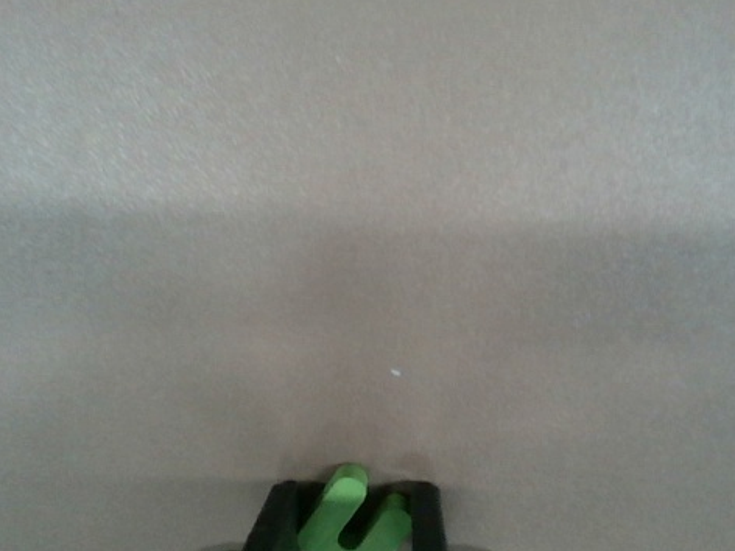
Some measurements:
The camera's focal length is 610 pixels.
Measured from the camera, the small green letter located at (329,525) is 146 millimetres away.
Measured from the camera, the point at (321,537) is 146 millimetres away.
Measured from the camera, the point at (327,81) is 144 millimetres away.
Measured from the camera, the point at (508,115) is 142 millimetres away.
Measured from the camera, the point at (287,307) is 150 millimetres away.
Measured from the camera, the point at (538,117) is 142 millimetres away.
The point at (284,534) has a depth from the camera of 135 millimetres.
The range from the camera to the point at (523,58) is 141 millimetres.
